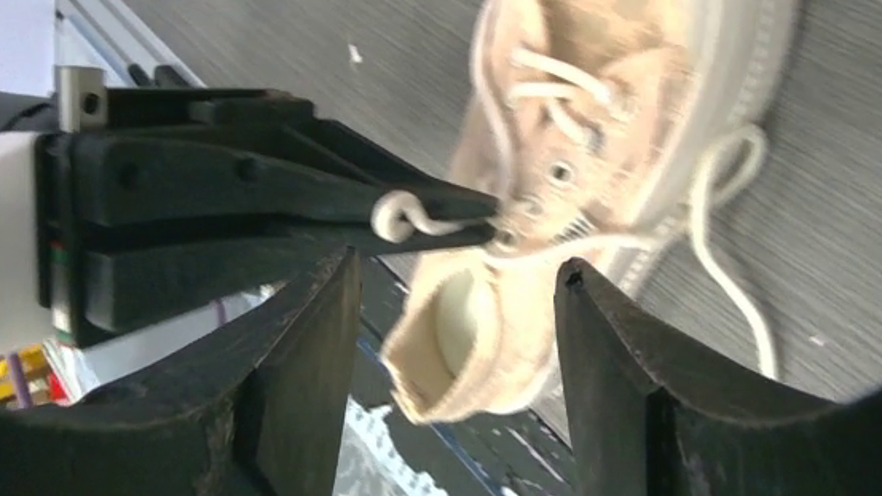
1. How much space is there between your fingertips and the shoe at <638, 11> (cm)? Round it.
13 centimetres
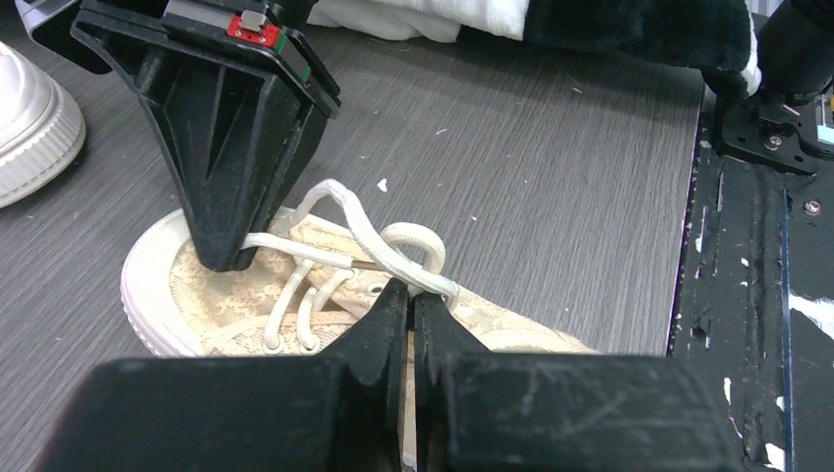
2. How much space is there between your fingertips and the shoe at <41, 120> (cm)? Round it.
24 centimetres
